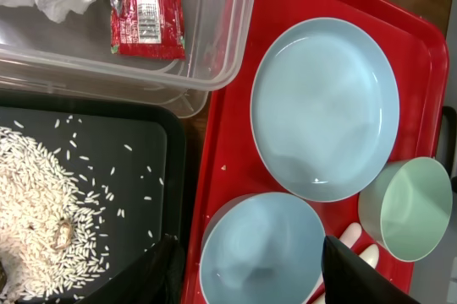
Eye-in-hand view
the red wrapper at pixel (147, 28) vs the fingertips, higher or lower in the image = higher
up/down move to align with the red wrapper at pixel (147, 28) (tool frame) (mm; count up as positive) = +66
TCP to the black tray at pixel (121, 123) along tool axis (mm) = 140
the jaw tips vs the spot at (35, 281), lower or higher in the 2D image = higher
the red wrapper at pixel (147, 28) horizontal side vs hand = left
